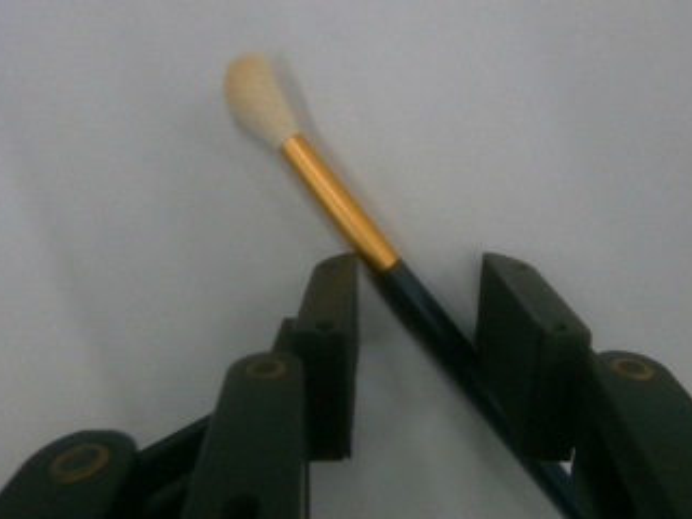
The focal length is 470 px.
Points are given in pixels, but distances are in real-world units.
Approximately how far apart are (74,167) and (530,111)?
0.11m

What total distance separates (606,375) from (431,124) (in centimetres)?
7.0

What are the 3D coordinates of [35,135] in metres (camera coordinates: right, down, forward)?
(-0.075, -0.030, 0.118)

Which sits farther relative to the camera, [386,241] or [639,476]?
[386,241]

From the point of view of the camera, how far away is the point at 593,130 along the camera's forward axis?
0.11 meters

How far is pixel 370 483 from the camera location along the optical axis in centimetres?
11.5

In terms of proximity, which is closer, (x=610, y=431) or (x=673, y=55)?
(x=610, y=431)

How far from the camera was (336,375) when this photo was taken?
70mm

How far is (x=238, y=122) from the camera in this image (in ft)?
0.38

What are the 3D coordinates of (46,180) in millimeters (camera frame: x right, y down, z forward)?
(-72, -19, 118)

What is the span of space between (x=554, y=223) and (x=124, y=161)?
10.5 cm

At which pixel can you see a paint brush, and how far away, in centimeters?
(340, 204), 11.1 centimeters

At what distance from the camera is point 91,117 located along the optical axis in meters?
0.12

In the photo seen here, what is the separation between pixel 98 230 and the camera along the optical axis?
0.386 ft

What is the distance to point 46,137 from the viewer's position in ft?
0.39

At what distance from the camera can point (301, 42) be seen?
0.11 metres

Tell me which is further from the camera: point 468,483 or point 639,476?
point 468,483

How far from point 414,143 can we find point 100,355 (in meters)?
0.09
